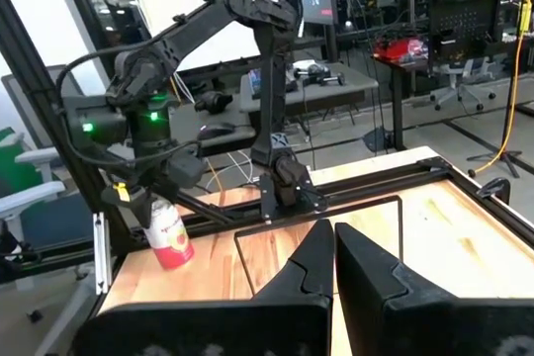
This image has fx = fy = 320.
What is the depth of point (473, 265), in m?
0.504
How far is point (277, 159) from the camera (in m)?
0.623
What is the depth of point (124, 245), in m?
0.671
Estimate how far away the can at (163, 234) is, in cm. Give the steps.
Real size ≈ 6.4 cm
Edges: (149, 241), (183, 226)
Apparent size = √((183 − 149)² + (241 − 226)²) = 37 px
Distance from the camera = focal length × real size ÷ apparent size = 320 × 6.4 ÷ 37 = 55.4 cm
